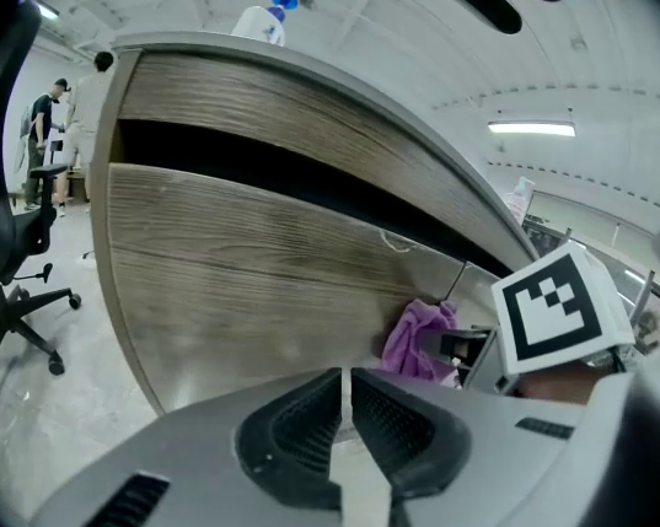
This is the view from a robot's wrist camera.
Prompt: From where this photo was taken, how far away is the point at <336, 166>? Answer in cm.
Response: Approximately 12.6 cm.

Prompt: please estimate depth for the cloth located at <400, 348>
Answer in cm.
Response: Approximately 21.3 cm.

Prompt: Along the camera's optical axis, how much farther is the point at <262, 381> than the point at <400, 377>? Answer in cm.
Response: Approximately 10.8 cm.

Prompt: how far the cloth located at <400, 348> from the point at <235, 367>
Answer in cm.
Response: Approximately 19.8 cm.

Prompt: Which lies at the greater depth: the point at <344, 211> or the point at <235, 367>?
Response: The point at <235, 367>.

Prompt: Estimate the distance from the camera to the point at <322, 367>. Answer in cm.
Response: Approximately 21.4 cm.

Prompt: How far is the point at <350, 280> from where the picture was taken? Answer in cm.
Response: Approximately 17.1 cm.

Prompt: distance the point at <336, 166> and the point at <400, 377>
Answer in cm.
Response: Approximately 14.1 cm.

